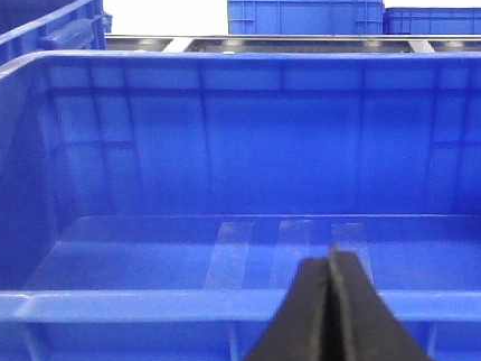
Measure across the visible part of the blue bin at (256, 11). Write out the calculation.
True size: about 42.7 cm
Edge pixels: (228, 12), (383, 12)
Size in the image = 383 - 228 = 155 px
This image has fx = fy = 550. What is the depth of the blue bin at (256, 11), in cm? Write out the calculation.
Distance = focal length * true size / size in the image = 550 * 42.7 / 155 = 151.5 cm
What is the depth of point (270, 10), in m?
1.518
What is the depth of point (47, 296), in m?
0.188
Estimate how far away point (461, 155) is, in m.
0.508
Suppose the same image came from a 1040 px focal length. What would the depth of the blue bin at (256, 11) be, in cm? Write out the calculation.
Distance = focal length * true size / size in the image = 1040 * 42.7 / 155 = 286.5 cm
